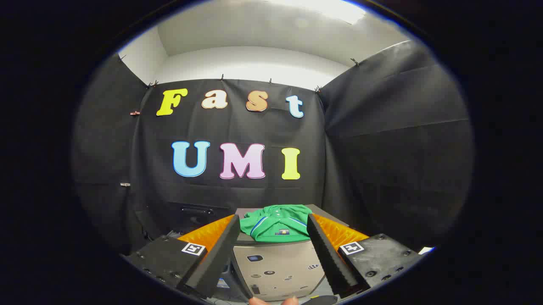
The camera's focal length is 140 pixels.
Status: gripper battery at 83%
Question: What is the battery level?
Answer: 83%

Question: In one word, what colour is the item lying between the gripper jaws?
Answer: Green

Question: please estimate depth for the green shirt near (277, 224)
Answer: 0.359 meters

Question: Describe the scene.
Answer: A two-jawed gripper with orange and black parts points toward a folded green garment. Behind it, black fabric covers the walls, with large colourful letters fixed to it. The walls and ceiling above are white.

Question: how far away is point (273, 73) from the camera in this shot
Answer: 1.298 meters

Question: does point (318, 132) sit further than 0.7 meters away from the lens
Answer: yes

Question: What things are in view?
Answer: A green garment, two gripper jaws, colourful letters, black curtains and a surface with stickers are in view.

